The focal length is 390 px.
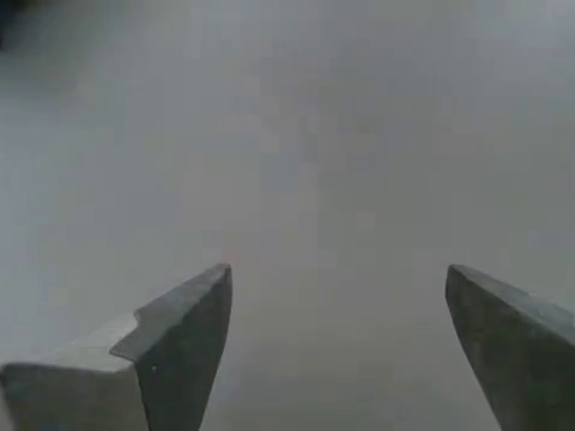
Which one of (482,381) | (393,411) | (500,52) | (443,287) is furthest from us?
(500,52)

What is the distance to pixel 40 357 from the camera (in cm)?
16.1

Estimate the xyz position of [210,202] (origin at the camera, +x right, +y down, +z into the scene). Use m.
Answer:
(-0.038, -0.006, 0.191)

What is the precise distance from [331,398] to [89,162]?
16.3 centimetres

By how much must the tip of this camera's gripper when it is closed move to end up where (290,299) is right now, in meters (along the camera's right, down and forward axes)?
(-0.013, 0.017, 0.062)

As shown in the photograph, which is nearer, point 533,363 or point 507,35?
point 533,363

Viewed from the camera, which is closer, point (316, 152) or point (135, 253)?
point (135, 253)

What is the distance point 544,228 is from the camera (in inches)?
7.26

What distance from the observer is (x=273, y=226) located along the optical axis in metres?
0.186

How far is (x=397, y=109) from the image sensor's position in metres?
0.216

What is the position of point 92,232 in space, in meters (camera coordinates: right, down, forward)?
(-0.091, 0.008, 0.185)

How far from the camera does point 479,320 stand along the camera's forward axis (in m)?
0.087

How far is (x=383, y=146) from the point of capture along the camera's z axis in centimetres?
20.5

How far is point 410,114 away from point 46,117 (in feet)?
0.655

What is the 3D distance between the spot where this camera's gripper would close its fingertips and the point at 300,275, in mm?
67

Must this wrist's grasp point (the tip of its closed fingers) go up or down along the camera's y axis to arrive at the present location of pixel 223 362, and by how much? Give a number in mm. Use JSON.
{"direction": "down", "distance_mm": 40}

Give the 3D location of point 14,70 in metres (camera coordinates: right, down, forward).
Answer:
(-0.158, -0.084, 0.229)

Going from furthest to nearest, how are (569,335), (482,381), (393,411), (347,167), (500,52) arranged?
1. (500,52)
2. (347,167)
3. (393,411)
4. (482,381)
5. (569,335)

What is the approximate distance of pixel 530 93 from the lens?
0.221 m

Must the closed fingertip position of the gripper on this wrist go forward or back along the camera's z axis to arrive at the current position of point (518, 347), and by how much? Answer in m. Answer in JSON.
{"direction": "back", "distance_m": 0.035}

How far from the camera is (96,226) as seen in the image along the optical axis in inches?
7.34

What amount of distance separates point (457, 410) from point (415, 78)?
176 millimetres

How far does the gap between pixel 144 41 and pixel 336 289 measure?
0.189m

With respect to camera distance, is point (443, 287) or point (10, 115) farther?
point (10, 115)

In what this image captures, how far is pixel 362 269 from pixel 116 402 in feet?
0.442

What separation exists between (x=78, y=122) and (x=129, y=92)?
0.105 ft

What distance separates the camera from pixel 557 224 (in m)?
0.185
